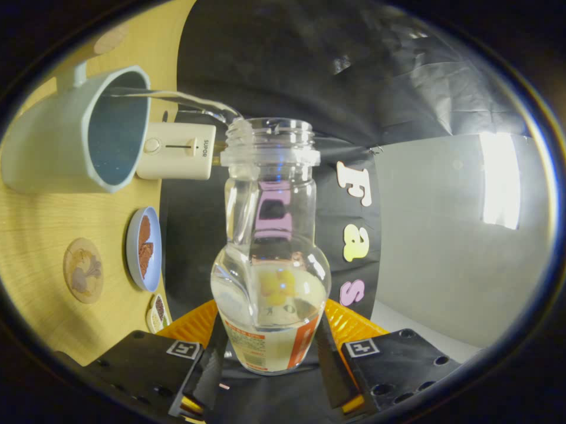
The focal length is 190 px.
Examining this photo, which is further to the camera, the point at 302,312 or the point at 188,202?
the point at 188,202

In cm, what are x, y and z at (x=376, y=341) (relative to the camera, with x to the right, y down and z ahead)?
(4.6, 7.0, 6.4)

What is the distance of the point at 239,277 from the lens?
3.13 inches

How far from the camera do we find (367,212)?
1306 millimetres

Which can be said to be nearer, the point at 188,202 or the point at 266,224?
the point at 266,224

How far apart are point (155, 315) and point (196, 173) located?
392 millimetres

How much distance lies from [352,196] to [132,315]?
1.317 metres

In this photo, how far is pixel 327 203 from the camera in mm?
1121

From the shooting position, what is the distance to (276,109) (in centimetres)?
84.6

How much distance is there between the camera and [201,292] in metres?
0.729

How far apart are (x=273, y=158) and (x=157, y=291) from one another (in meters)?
0.558

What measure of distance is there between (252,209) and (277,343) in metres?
0.081

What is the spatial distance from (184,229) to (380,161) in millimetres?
1998

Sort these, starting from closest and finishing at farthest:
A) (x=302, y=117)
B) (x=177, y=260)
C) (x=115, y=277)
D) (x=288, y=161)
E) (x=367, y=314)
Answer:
(x=288, y=161) → (x=115, y=277) → (x=177, y=260) → (x=302, y=117) → (x=367, y=314)

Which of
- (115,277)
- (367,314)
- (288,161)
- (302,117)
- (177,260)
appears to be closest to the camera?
(288,161)

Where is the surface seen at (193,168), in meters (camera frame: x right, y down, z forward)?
(-0.176, -0.101, 0.348)

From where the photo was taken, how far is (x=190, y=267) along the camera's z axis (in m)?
0.739

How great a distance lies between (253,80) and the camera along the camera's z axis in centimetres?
59.2

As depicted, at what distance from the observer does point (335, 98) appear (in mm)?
740

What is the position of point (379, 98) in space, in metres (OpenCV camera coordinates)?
(0.477, -0.637, 0.693)

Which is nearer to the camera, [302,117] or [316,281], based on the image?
[316,281]

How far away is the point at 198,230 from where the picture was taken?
79.1 cm
